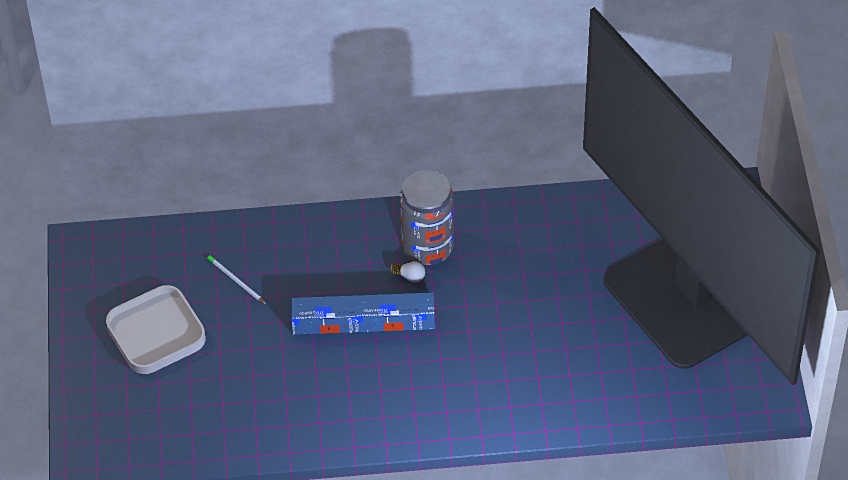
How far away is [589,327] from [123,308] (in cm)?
72.8

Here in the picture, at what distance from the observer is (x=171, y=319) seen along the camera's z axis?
411.0cm

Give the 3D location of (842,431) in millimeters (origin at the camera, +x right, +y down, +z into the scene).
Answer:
(782, 358, 4918)

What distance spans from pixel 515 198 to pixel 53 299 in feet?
2.48

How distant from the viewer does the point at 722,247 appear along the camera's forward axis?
3.89 metres

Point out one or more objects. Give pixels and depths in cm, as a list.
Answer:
- bulb (409, 271): 412.5 cm
- tray (155, 329): 409.9 cm

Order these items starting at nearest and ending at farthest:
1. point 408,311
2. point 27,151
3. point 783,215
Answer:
point 783,215 < point 408,311 < point 27,151

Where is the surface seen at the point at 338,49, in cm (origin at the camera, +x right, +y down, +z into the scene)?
(-14.5, -32.2, 445.1)

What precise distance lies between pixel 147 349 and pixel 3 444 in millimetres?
949

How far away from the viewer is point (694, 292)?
4.08 meters

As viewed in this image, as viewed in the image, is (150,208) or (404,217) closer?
(404,217)

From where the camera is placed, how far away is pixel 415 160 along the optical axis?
471.3 centimetres

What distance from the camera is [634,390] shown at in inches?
158.33

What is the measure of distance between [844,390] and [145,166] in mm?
1388

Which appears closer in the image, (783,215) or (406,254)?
(783,215)

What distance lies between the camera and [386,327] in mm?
4086

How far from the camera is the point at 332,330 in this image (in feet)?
13.41

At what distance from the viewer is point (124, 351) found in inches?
159.66
